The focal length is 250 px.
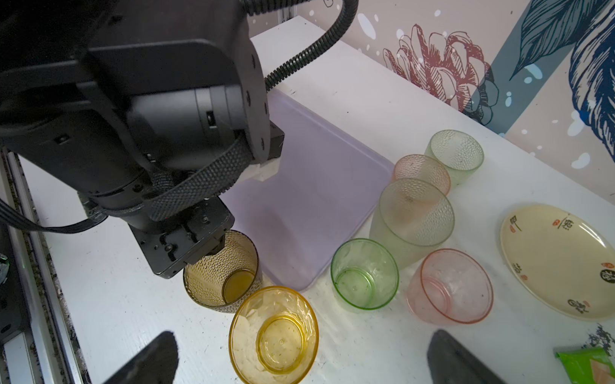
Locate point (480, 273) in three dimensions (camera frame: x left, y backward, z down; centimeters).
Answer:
(-18.9, -27.9, 8.4)

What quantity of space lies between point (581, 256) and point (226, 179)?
19.45 inches

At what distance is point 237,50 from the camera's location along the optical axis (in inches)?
3.87

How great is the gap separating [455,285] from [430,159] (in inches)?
6.17

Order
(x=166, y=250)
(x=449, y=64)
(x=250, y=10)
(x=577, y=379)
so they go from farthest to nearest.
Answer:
(x=449, y=64), (x=577, y=379), (x=166, y=250), (x=250, y=10)

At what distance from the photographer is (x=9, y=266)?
0.348m

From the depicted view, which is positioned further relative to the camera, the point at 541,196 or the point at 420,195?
the point at 541,196

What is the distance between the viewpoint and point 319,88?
560 millimetres

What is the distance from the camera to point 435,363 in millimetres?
89

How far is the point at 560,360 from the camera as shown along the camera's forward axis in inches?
11.73

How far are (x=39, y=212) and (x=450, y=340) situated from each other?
573 millimetres

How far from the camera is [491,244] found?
14.78 inches

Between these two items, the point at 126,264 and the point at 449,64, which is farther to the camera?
the point at 449,64

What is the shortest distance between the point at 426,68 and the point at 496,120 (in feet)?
0.551

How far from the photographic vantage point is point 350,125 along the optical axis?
500 millimetres

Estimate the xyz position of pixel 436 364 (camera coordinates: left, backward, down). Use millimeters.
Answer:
(-45, -89, 57)

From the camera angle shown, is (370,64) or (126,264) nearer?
(126,264)

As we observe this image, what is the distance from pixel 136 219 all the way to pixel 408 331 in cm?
31.8

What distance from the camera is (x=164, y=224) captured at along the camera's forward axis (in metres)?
0.183

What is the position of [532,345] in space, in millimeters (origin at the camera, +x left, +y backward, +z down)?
(-272, -308, 174)

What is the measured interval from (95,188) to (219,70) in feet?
0.313

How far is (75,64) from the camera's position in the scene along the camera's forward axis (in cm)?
8.5

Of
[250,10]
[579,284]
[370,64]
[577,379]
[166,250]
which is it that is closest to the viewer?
[250,10]
